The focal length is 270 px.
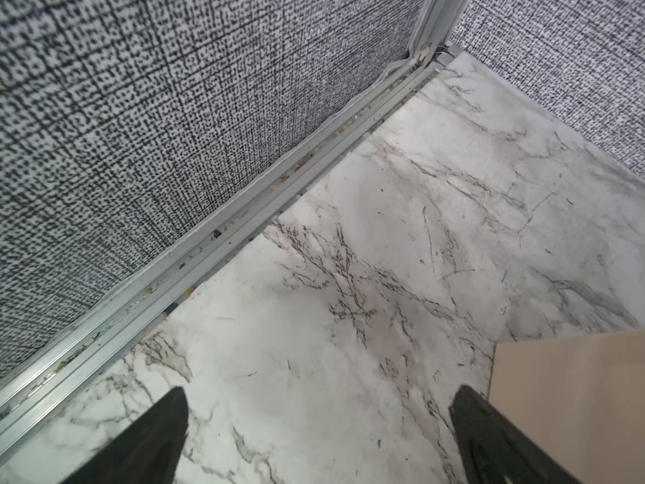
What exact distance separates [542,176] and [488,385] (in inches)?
8.63

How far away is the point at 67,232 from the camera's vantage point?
163mm

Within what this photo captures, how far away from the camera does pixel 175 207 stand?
22.1 cm

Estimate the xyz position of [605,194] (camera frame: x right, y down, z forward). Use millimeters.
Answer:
(307, -49, 302)

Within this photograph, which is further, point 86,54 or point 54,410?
point 54,410

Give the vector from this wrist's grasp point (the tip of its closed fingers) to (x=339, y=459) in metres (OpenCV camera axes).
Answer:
(0.014, 0.073, 0.072)

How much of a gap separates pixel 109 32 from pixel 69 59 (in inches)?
0.85

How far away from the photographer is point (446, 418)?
76mm

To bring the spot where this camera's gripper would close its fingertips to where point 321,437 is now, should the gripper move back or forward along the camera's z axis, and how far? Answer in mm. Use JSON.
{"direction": "forward", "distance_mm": 74}

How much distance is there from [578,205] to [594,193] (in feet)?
0.102

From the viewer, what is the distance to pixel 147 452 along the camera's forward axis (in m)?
0.075

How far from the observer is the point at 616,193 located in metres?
0.306

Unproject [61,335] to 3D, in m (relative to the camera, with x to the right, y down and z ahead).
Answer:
(-0.199, 0.067, 0.199)

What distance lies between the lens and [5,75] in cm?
10.7

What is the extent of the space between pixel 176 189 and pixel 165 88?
0.074 m

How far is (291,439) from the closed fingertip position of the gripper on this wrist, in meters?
0.096

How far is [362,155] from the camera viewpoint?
0.851 feet

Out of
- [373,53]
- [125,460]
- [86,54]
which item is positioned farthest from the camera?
[373,53]

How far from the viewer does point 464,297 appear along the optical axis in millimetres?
222

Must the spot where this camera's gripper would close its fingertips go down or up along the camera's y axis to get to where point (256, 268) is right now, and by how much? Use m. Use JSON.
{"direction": "up", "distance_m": 0.034}

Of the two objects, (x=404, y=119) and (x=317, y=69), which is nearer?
(x=317, y=69)

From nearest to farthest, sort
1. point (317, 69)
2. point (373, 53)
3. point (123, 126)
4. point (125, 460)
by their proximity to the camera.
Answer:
point (125, 460) < point (123, 126) < point (317, 69) < point (373, 53)

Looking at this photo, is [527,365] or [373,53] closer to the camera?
[527,365]

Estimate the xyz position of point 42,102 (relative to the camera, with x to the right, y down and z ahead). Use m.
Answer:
(-0.127, -0.059, 0.120)

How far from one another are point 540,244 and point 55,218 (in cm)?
37.5

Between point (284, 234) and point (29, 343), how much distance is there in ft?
0.640

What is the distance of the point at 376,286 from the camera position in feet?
0.696
